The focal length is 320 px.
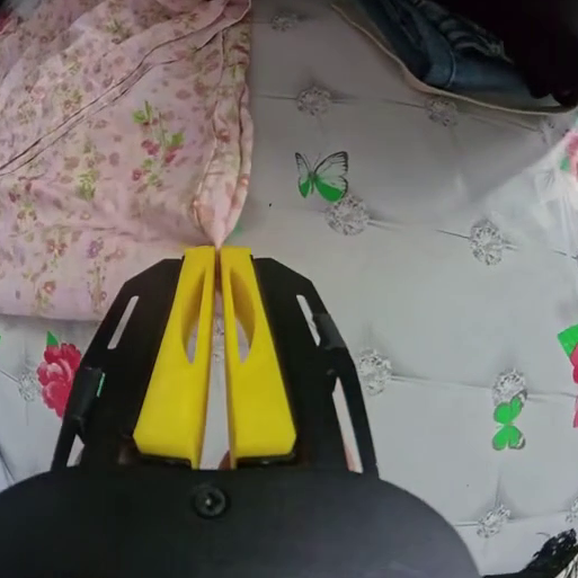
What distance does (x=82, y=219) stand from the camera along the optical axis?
0.320m

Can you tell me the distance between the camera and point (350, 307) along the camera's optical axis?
0.288 meters

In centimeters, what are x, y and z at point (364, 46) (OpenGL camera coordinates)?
(10.9, 28.0, -31.3)

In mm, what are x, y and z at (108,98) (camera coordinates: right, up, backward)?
(-227, 254, -321)

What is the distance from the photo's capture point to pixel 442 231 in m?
0.286

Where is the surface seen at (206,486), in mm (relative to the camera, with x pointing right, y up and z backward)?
(-12, -35, -49)

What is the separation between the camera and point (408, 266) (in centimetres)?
28.6

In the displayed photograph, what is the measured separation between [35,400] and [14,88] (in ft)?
1.869

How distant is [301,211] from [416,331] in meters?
0.153

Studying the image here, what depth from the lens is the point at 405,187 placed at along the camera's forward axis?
293 mm

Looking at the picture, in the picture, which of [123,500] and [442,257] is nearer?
[123,500]

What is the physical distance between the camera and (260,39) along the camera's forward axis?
330 millimetres

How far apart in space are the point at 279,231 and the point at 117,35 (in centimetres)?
44.0

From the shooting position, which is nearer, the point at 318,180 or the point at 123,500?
the point at 123,500

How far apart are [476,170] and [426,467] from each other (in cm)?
28.0

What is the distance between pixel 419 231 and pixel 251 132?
19.4 cm

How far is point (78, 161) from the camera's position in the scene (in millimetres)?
324

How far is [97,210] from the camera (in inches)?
12.38

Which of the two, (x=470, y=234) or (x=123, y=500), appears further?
(x=470, y=234)

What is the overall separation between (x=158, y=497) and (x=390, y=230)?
286 millimetres

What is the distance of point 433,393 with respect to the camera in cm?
27.2
